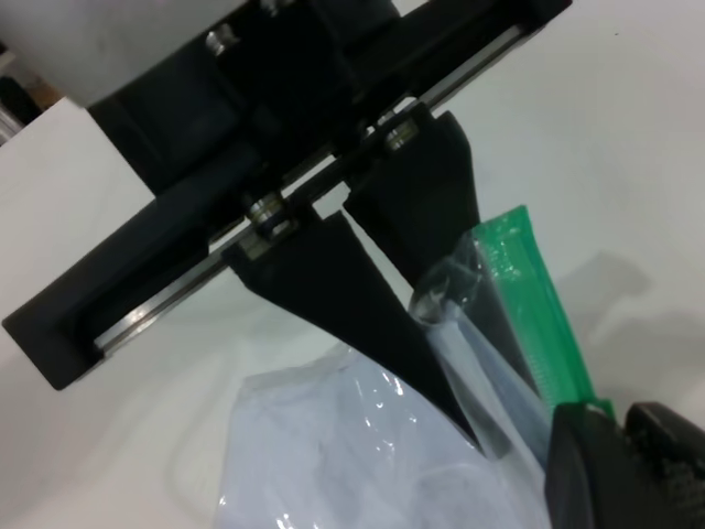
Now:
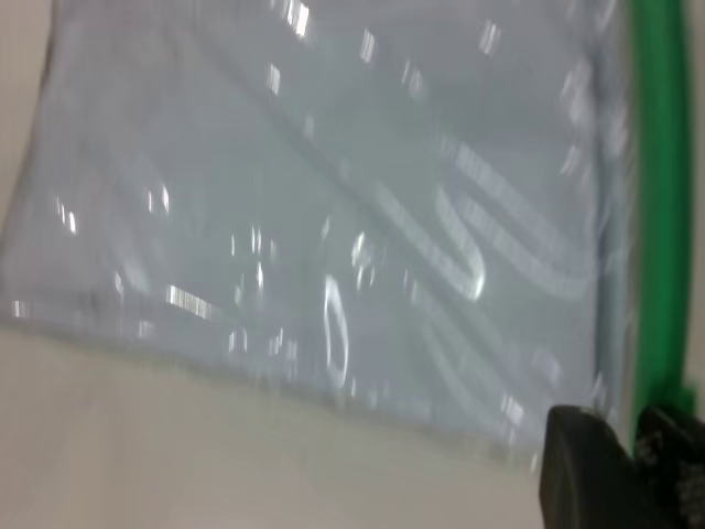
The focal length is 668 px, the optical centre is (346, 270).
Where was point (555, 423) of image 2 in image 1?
on the gripper
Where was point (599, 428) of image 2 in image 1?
on the gripper
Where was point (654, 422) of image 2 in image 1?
on the gripper
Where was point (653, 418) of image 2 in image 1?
on the gripper
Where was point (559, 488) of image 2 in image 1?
on the gripper
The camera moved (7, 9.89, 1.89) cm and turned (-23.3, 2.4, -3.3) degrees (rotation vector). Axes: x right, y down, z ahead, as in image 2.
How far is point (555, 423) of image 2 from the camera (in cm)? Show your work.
Same point in image 1: it moves with the camera, so can't triangulate
Estimated depth ≈ 11.9 cm
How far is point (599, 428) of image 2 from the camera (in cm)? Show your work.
Same point in image 1: it moves with the camera, so can't triangulate
Estimated depth ≈ 11.4 cm
